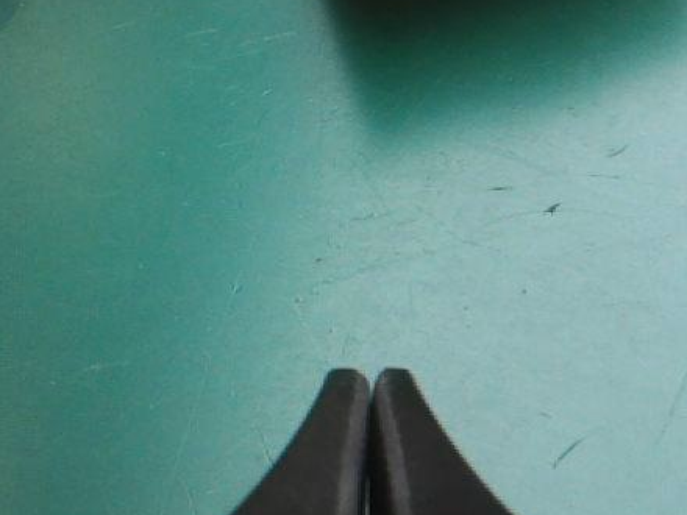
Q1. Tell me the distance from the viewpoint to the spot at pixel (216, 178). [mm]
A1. 272 mm

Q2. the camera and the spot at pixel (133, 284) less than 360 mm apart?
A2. yes

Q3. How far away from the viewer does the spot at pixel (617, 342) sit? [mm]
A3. 242 mm

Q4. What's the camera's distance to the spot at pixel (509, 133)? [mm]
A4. 276 mm

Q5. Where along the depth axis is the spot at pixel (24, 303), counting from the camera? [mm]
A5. 255 mm

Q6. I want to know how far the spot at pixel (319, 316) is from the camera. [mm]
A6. 249 mm

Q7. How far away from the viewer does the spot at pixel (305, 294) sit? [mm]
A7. 252 mm

